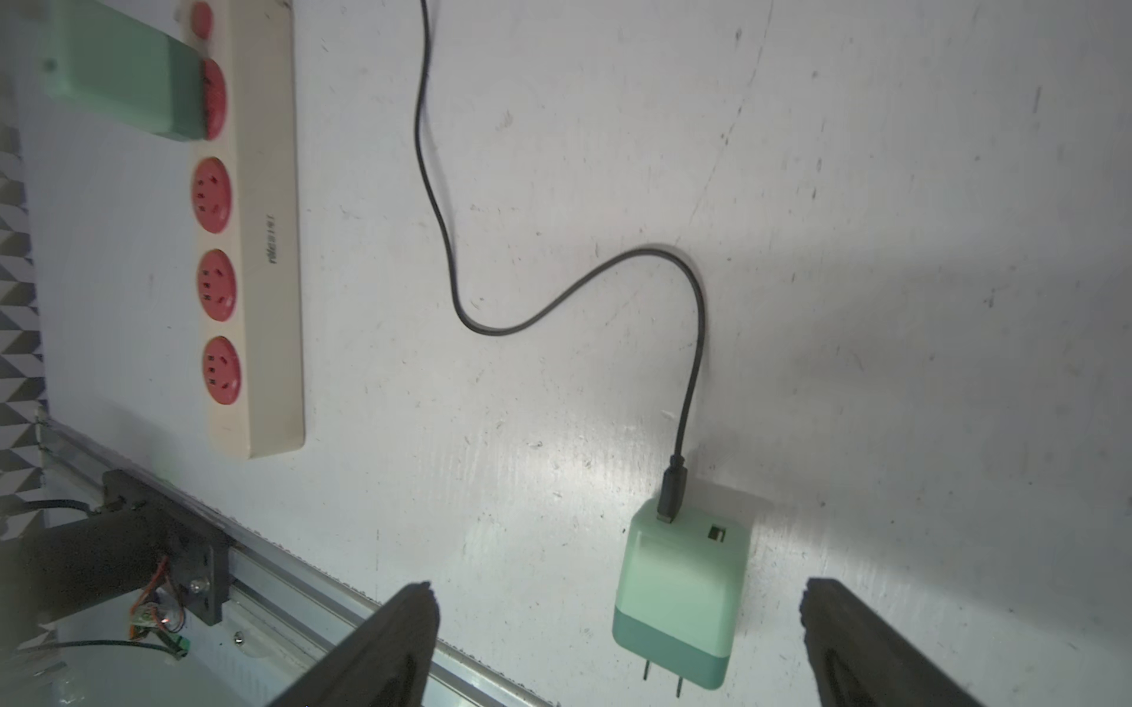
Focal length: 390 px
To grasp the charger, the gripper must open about 3.8 cm.
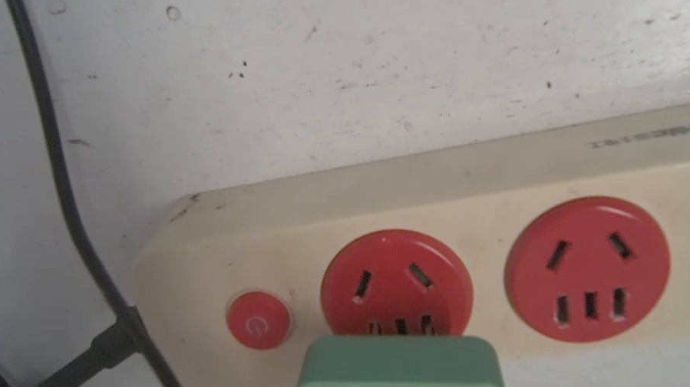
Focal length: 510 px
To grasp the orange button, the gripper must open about 1.6 cm.
